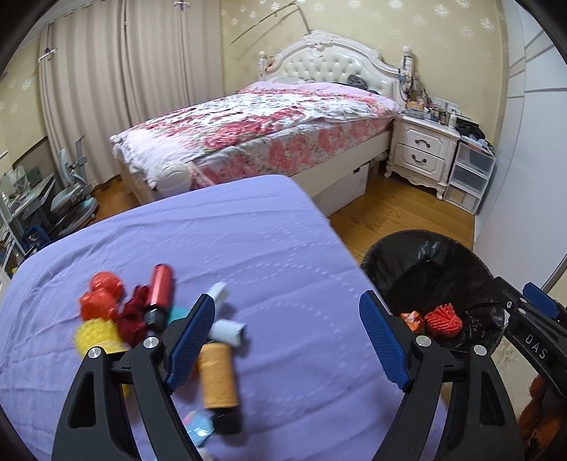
* **distance from camera to the spot at [204, 234]:** 272 millimeters
* **depth reading for the spot at [229, 347]:** 158 millimeters
* **the bin at [427, 257] distance to camera:** 350 millimeters
* **the floral bed at [265, 131] distance from lens:** 702 millimeters
* **orange cylinder (x, y):** [217, 375]
* **sensor-to-purple-covered table at [247, 242] distance:** 254 millimeters
